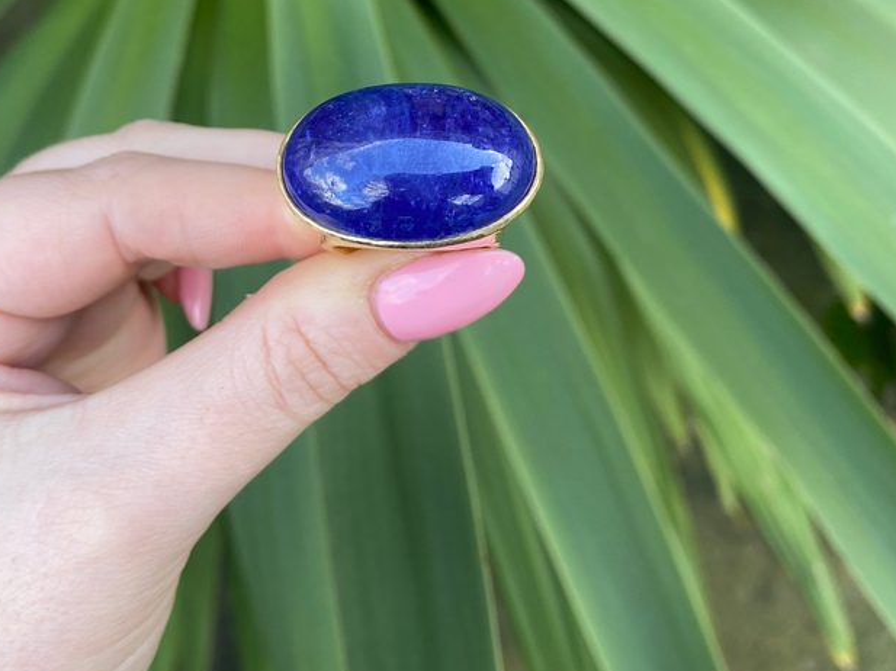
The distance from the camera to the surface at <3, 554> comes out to 0.131 m.
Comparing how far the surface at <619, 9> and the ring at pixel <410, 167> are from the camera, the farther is the surface at <619, 9>.
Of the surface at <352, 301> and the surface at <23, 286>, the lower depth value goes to the surface at <352, 301>.
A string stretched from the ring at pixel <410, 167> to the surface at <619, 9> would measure 0.067 m.
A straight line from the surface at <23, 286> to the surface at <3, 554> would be 0.036 m long.
